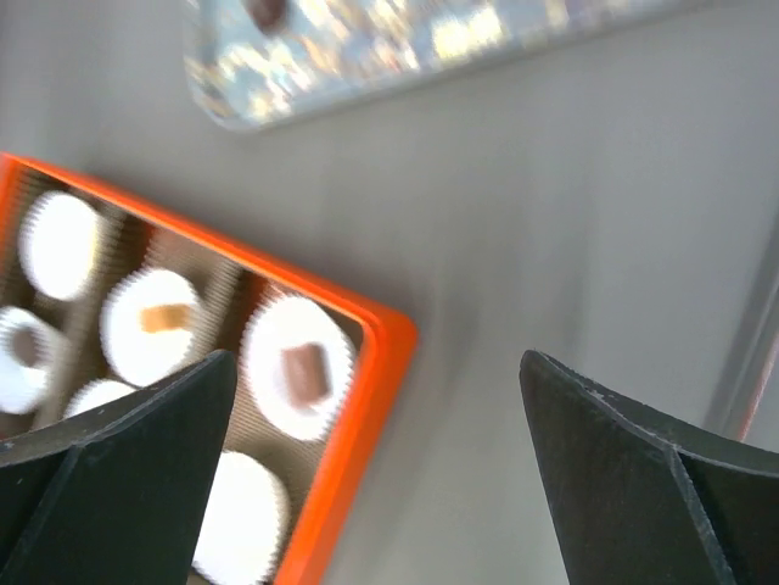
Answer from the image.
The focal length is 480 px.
The forward offset of the blue blossom-printed tray at 336,51 from the gripper's fingertips along the gripper's pointing direction is 23cm.
Relative to the jaws, the side-to-side position of the blue blossom-printed tray at 336,51 is 3cm left.
